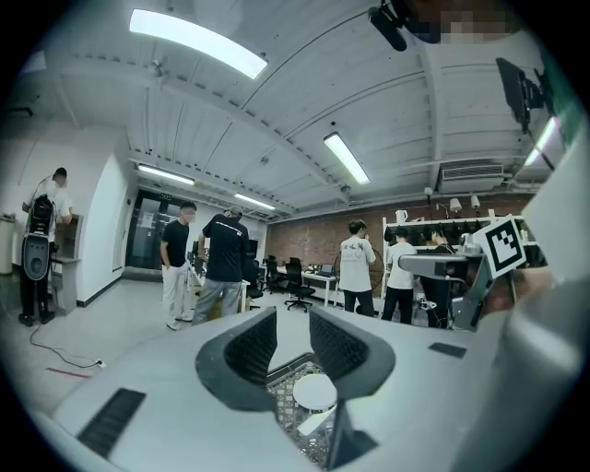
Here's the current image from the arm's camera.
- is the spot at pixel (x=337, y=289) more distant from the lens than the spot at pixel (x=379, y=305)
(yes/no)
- Yes.
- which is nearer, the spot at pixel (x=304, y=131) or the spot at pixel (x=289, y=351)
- The spot at pixel (x=289, y=351).
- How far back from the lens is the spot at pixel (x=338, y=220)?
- 3.80 m.
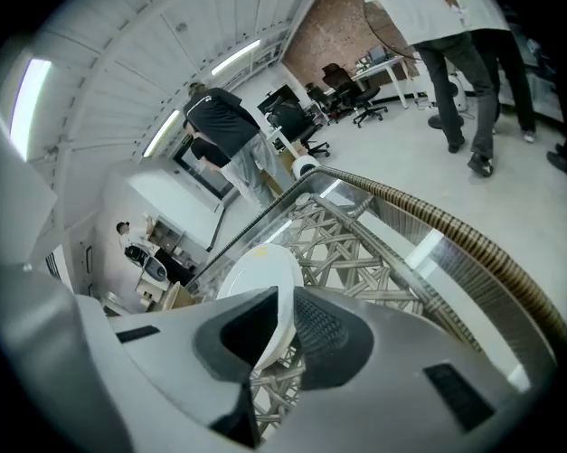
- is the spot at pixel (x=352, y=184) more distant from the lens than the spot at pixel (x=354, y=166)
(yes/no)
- No.
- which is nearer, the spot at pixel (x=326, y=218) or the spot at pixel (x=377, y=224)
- The spot at pixel (x=377, y=224).
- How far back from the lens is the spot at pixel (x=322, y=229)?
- 0.18 m.
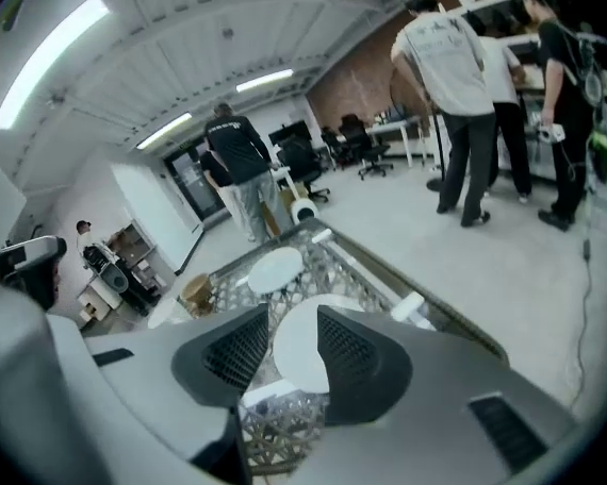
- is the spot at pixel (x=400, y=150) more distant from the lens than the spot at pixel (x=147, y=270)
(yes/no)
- Yes.
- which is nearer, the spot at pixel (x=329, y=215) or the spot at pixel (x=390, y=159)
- The spot at pixel (x=329, y=215).
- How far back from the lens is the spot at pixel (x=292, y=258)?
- 0.42 m.
